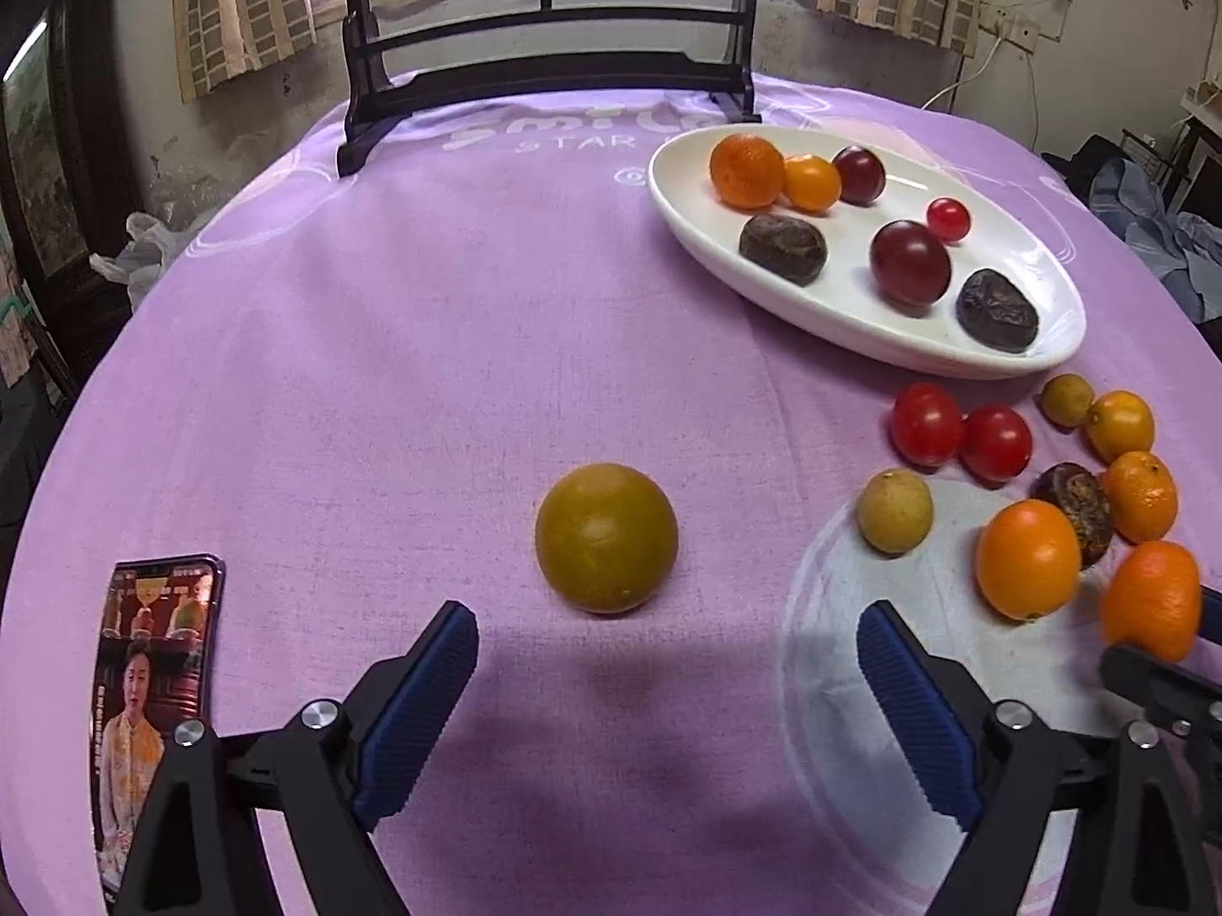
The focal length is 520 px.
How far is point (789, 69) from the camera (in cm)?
82.3
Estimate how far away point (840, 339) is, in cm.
18.2
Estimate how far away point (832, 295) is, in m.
0.22
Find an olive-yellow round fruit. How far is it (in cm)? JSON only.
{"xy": [605, 539], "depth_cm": 12.2}
